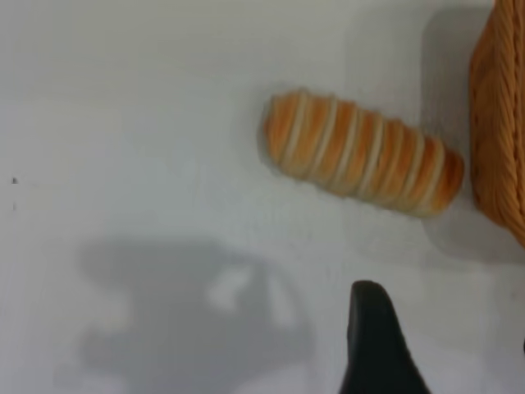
Question: Does a 40 mm opening suffice to grasp the bread at (338,145) across its width?
A) No B) Yes
Answer: A) No

Question: Depth estimate for the basket at (496,65), please.
A) 308 mm B) 188 mm
Answer: A) 308 mm

Question: Estimate the physical length of the bread at (338,145) from the picture.
A) 65 mm B) 270 mm C) 132 mm
Answer: C) 132 mm

